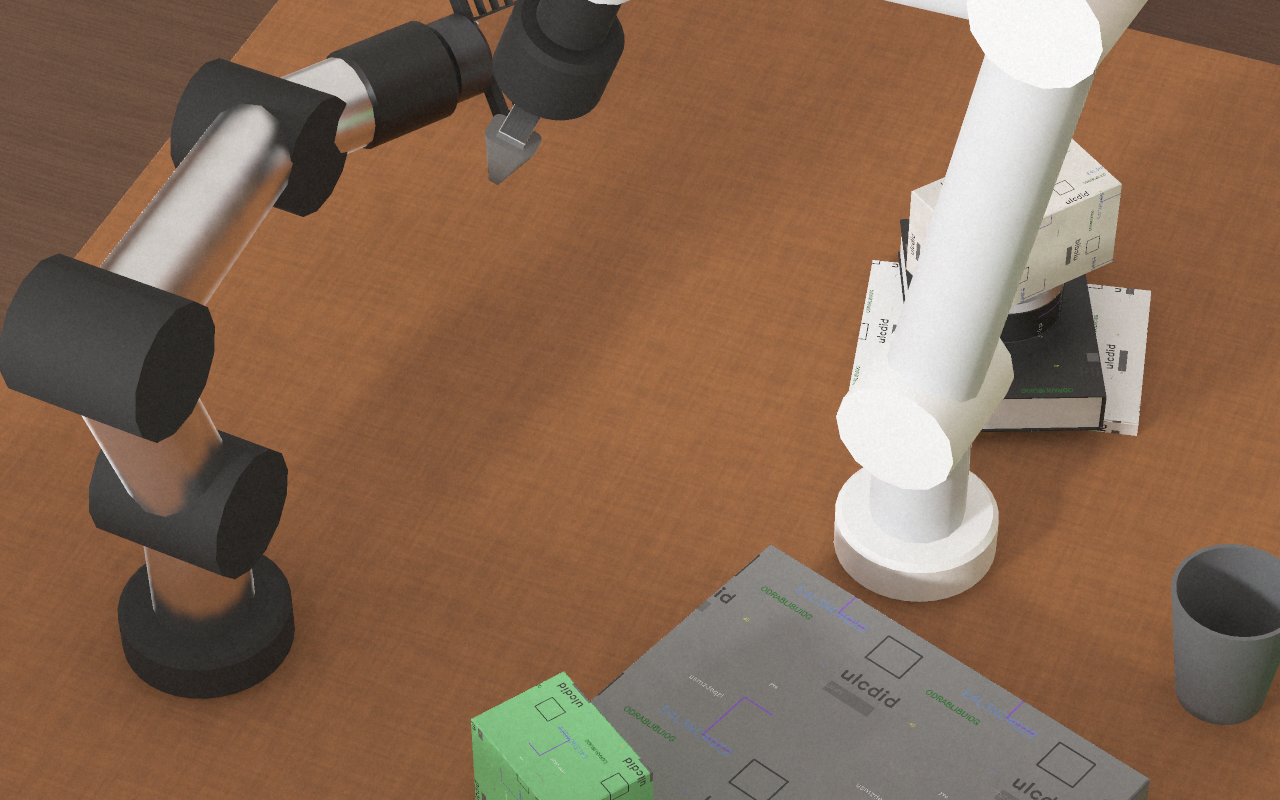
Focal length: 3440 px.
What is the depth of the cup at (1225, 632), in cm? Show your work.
Actual span ≈ 11.2 cm
Opposite edges: (1225, 544), (1225, 724)
Span in the image = 724 - 544 = 180 px
Depth = focal length · actual span / span in the image = 3440 · 11.2 / 180 = 214.0 cm
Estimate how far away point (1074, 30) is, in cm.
184.1
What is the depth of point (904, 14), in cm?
264.2
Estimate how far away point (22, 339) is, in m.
1.914
